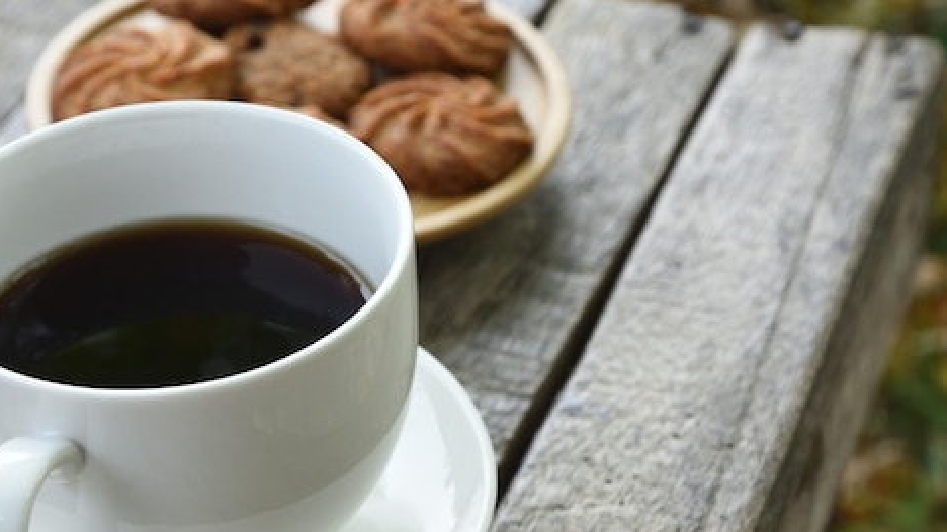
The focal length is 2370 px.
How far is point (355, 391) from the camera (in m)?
0.471
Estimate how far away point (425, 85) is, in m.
0.643
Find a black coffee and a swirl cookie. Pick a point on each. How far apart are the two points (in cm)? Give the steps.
Black coffee: at (164, 306), depth ≈ 51.9 cm
Swirl cookie: at (444, 132), depth ≈ 61.7 cm
Gap in the image plane ≈ 8.3 cm
Depth gap = 61.7 - 51.9 = 9.8 cm
Straight-line distance = √(gap in the image plane² + depth gap²) = √(8.3² + 9.8²) = 12.8 cm
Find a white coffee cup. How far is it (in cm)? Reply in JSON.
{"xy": [168, 441], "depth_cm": 45.7}
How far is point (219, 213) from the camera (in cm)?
53.4
